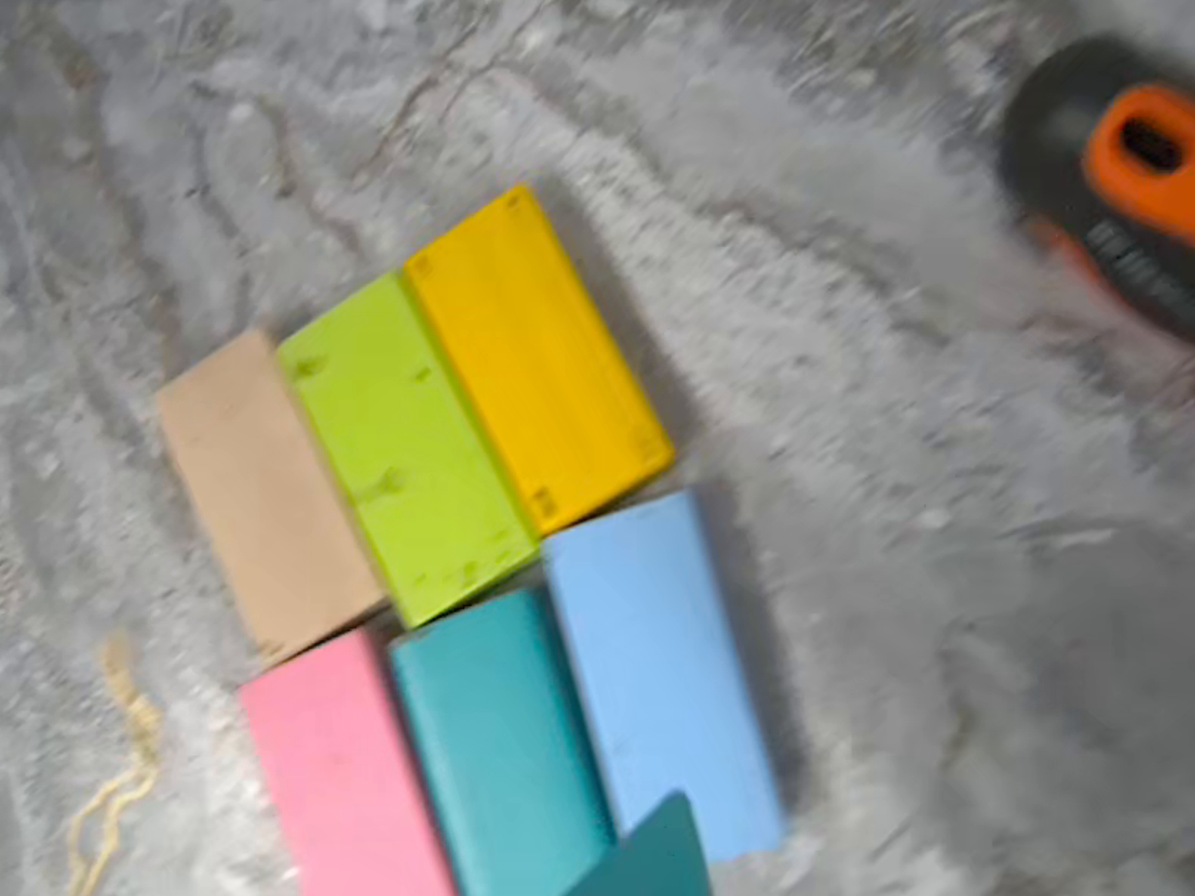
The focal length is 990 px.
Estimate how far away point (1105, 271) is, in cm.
16.8
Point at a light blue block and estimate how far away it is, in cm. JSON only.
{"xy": [635, 584], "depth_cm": 18.2}
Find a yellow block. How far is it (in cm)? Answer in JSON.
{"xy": [576, 429], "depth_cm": 18.7}
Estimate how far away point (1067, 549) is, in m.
0.181
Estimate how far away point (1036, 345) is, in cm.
18.5
